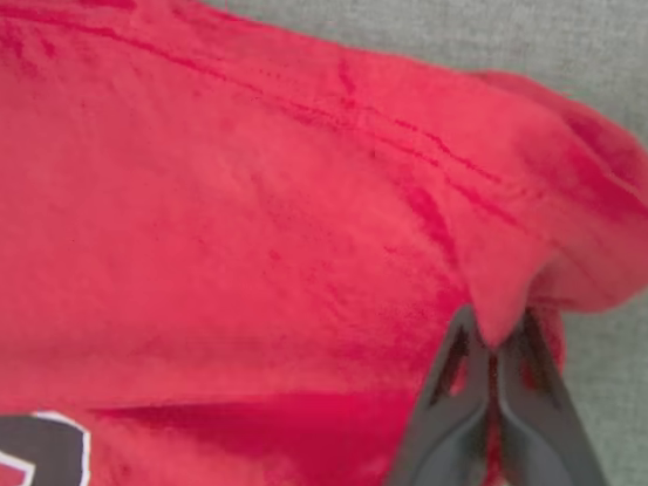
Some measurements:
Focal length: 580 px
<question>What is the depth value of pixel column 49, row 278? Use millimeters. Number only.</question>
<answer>183</answer>
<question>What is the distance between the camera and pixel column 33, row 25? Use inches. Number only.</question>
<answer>7.6</answer>
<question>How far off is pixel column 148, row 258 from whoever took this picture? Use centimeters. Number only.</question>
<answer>17.4</answer>
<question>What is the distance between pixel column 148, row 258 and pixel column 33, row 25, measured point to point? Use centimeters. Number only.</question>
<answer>7.7</answer>
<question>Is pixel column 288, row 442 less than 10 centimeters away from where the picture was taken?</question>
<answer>no</answer>
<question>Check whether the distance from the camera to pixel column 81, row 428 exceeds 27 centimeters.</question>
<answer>no</answer>
